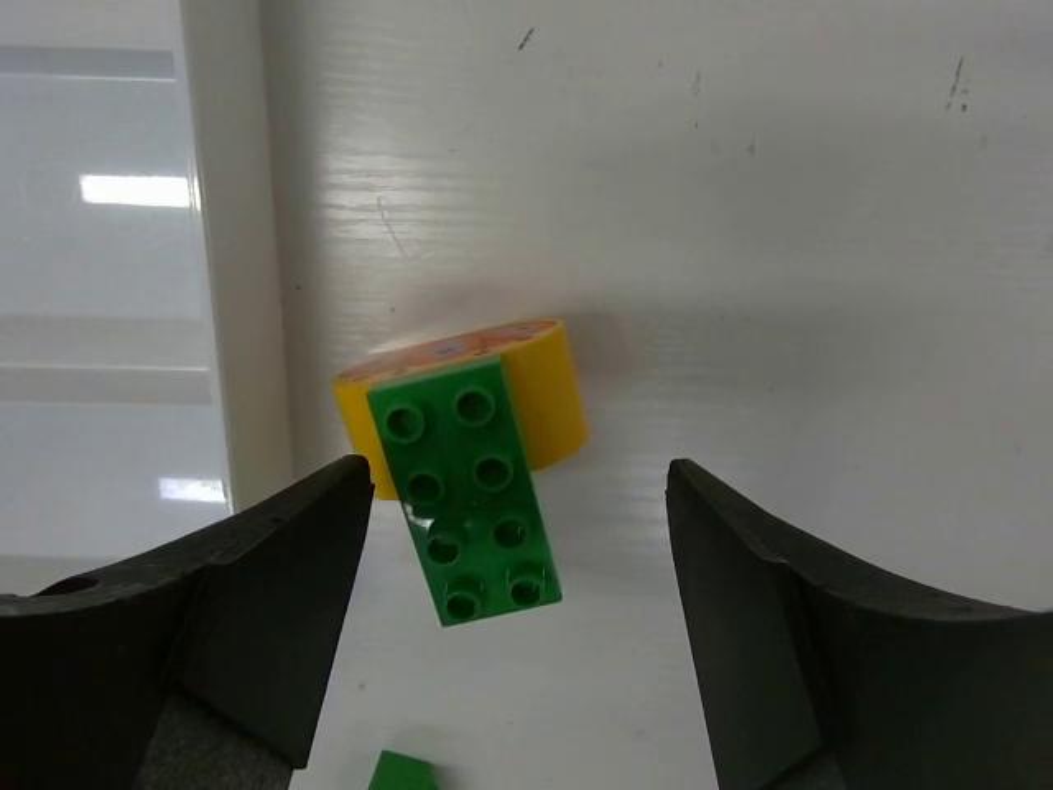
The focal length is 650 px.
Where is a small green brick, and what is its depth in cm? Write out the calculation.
Position in the image: (448, 432)
Endpoints: (403, 509), (529, 477)
Apparent size = √((529 − 403)² + (509 − 477)²) = 130 px
Actual size ≈ 2.9 cm
Distance = focal length × actual size ÷ apparent size = 650 × 2.9 ÷ 130 = 14.5 cm
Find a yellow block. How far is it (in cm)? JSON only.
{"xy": [532, 346], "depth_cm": 14.4}
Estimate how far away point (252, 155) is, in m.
0.162
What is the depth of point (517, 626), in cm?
21.5
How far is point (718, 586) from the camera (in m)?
0.108
